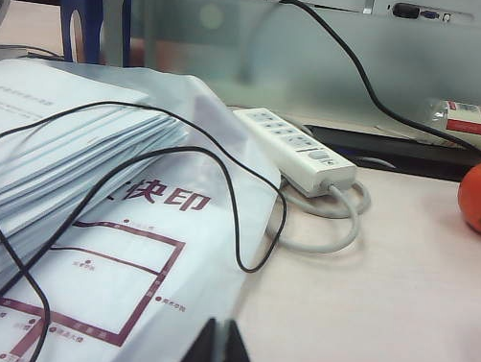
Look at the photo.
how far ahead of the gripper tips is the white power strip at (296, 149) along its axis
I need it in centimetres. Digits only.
35.5
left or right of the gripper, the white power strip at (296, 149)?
right
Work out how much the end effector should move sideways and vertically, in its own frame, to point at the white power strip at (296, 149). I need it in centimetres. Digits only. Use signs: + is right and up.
[4.2, -15.0]
